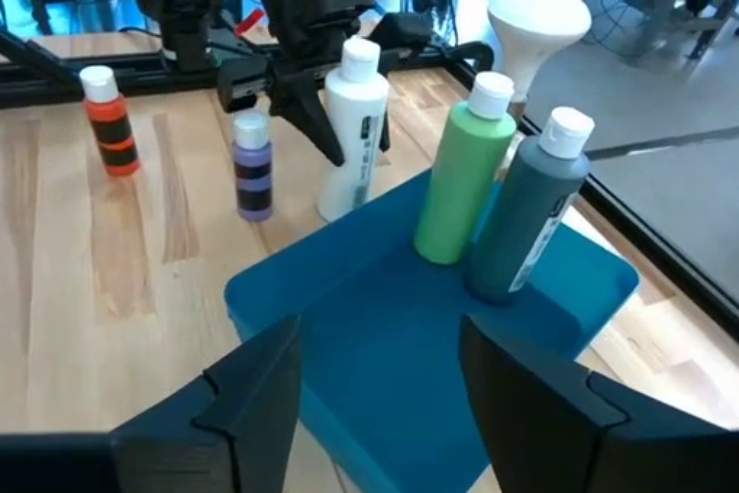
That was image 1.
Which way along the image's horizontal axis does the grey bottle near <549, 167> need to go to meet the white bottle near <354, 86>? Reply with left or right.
left
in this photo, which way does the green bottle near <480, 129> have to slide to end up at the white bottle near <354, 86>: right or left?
left
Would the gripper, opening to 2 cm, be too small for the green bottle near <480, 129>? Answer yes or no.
yes
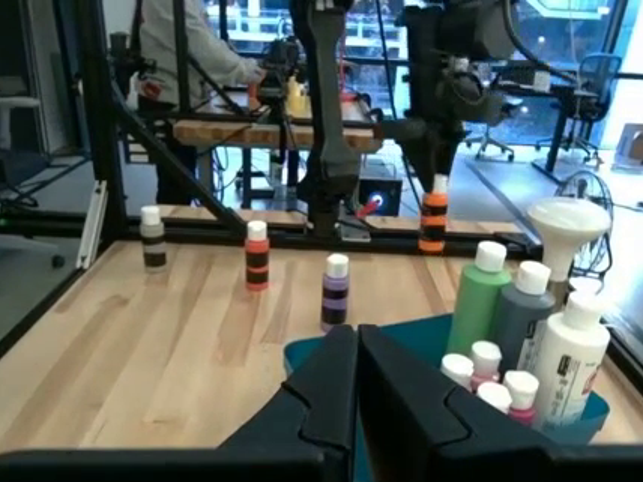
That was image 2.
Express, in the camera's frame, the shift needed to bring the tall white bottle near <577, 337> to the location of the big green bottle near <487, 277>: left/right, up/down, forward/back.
left 4.3 cm, up 4.7 cm, forward 8.8 cm
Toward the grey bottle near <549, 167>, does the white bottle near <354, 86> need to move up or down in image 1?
down
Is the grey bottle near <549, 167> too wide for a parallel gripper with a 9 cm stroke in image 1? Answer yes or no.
no
